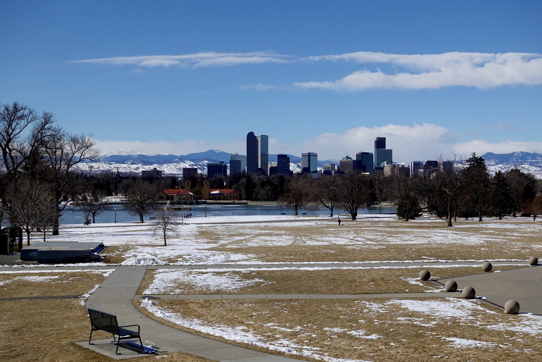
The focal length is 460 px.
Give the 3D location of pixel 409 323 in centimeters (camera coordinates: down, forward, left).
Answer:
(435, 1416, -422)

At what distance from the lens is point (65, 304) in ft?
55.7

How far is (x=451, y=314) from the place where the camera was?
15.2 m

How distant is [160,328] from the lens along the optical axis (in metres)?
13.8

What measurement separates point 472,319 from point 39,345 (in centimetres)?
1253

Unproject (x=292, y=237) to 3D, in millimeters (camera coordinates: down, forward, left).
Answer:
(5263, 43062, -2033)

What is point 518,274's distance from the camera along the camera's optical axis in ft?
72.4

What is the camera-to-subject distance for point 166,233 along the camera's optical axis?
165 feet

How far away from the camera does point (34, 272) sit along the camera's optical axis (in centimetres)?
2350

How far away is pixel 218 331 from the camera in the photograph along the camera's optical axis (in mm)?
13406

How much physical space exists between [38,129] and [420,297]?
44.8m

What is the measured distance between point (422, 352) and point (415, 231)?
132 ft

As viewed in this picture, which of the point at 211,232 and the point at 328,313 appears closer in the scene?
the point at 328,313

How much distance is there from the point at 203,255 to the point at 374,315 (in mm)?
15687

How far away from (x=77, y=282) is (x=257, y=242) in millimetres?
19590

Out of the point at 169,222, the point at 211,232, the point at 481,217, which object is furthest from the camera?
the point at 481,217

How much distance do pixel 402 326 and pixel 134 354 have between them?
7667 mm

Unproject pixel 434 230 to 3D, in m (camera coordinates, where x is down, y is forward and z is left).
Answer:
(5.52, 52.06, -18.38)

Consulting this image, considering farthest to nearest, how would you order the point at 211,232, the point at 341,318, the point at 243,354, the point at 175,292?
the point at 211,232, the point at 175,292, the point at 341,318, the point at 243,354

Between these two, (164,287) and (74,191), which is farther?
(74,191)

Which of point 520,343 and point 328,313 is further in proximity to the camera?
point 328,313

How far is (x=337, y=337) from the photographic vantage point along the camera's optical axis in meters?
12.8

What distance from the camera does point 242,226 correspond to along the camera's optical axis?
63.6m
